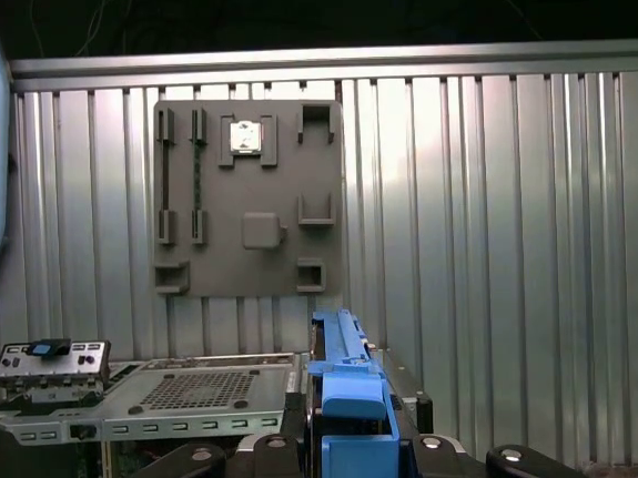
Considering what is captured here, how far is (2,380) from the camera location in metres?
0.357

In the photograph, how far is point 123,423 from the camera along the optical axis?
317 millimetres

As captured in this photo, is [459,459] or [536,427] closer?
[459,459]

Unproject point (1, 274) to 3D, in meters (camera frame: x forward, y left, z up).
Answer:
(0.487, 0.358, -0.040)

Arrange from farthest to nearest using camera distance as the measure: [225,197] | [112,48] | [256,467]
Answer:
[112,48] > [225,197] > [256,467]

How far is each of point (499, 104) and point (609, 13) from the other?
1.205 meters

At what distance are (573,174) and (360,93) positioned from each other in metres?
0.261

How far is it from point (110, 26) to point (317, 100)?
1171 millimetres

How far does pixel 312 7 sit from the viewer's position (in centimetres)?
131.6

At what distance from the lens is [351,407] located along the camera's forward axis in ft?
0.387

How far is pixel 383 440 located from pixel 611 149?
52.7 cm

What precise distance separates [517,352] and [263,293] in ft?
0.974

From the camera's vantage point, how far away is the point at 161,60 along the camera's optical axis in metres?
0.490

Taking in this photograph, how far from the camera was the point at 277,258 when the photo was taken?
1.593ft

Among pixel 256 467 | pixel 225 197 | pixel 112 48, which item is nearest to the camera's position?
pixel 256 467

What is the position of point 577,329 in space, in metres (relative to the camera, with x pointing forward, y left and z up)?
(0.500, -0.297, -0.105)

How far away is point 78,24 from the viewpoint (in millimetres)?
1315

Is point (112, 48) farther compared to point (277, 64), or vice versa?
point (112, 48)

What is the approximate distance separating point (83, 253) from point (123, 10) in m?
1.131

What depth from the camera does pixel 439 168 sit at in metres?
0.498

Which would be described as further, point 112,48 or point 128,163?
point 112,48

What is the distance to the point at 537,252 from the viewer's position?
49.9cm

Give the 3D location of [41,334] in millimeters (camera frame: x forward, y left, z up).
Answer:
(489, 314, -108)
